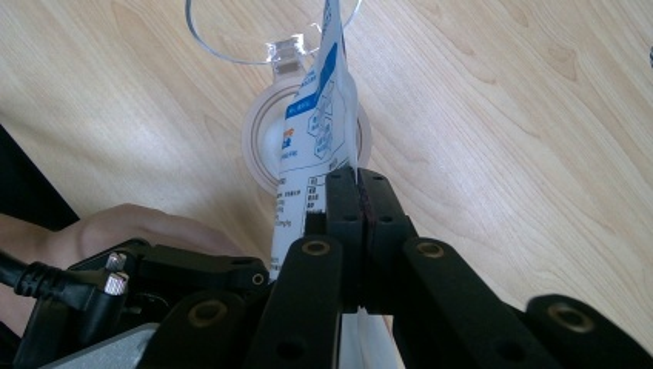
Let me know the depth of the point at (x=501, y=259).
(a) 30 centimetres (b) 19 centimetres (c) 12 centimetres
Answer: a
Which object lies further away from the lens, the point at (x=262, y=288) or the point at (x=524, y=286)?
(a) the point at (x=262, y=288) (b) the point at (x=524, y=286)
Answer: b
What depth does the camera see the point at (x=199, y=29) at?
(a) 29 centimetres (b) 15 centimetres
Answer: a
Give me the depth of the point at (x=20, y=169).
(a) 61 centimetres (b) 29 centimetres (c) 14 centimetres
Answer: b
